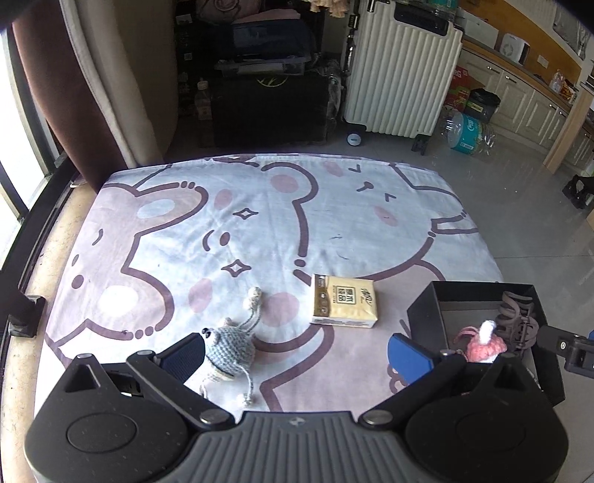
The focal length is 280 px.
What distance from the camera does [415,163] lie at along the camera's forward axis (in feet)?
2.822

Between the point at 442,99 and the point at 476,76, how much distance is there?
2.418ft

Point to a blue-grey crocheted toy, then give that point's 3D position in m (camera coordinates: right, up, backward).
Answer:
(231, 351), at (-0.058, -0.073, -0.239)

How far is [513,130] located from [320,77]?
155.3cm

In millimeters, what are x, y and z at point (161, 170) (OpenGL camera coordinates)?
(-252, 188, -452)

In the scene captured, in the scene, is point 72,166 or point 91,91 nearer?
point 91,91

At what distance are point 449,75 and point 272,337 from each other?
3.147ft

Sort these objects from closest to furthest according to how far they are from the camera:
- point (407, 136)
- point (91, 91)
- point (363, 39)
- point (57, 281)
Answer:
1. point (91, 91)
2. point (57, 281)
3. point (363, 39)
4. point (407, 136)

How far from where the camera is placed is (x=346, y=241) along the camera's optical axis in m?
0.386

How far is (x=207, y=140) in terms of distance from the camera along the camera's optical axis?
0.752m

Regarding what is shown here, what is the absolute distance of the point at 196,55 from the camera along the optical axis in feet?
2.430

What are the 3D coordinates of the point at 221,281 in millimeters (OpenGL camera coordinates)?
(-90, -13, -330)

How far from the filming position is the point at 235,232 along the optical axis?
1.246 feet

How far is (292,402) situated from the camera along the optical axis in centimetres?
25.8

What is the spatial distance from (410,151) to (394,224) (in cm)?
67.3

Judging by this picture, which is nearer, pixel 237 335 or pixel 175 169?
pixel 237 335

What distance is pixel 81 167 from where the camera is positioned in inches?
15.09

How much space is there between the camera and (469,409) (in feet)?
0.183
